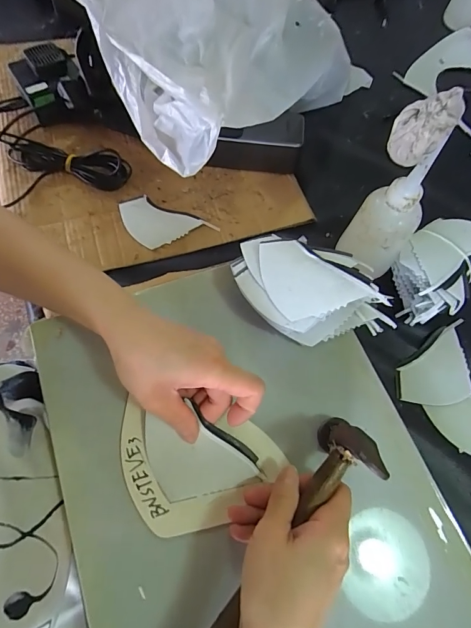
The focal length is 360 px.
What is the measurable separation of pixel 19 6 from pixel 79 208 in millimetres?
430

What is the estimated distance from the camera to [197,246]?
1.407 feet

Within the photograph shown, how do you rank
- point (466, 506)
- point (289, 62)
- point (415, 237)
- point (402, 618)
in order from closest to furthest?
point (402, 618) → point (466, 506) → point (415, 237) → point (289, 62)

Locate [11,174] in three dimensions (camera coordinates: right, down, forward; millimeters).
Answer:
(-281, -175, 450)

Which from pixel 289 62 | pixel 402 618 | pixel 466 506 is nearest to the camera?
pixel 402 618

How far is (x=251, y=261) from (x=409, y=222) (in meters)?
0.161

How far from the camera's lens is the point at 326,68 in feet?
1.473

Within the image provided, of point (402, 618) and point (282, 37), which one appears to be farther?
point (282, 37)

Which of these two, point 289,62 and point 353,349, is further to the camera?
point 289,62

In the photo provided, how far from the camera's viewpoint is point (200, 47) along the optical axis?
380mm

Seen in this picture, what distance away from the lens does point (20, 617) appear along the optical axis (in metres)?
0.206

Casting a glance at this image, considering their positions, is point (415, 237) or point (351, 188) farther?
point (351, 188)

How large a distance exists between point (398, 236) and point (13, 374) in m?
0.430

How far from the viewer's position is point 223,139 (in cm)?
44.0

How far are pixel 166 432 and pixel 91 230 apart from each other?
10.24 inches

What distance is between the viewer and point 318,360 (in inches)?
13.47

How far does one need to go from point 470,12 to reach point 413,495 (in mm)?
769

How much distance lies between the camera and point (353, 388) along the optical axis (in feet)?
1.097

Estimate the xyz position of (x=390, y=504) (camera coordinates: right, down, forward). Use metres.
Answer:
(0.128, 0.158, 0.301)

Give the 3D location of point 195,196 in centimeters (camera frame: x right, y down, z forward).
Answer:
(-5.1, -14.9, 46.1)

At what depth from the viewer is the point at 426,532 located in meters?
0.292

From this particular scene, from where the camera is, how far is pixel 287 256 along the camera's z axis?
1.072ft

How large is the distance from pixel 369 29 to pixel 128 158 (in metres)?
0.510
